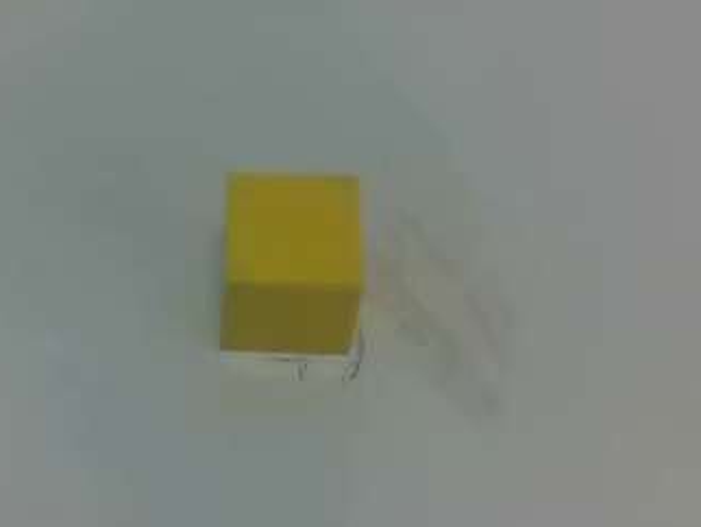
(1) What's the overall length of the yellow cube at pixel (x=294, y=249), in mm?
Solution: 53mm
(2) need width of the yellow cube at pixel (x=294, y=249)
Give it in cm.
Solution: 3.8cm
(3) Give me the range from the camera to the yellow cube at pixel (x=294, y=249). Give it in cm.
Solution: 37.2cm
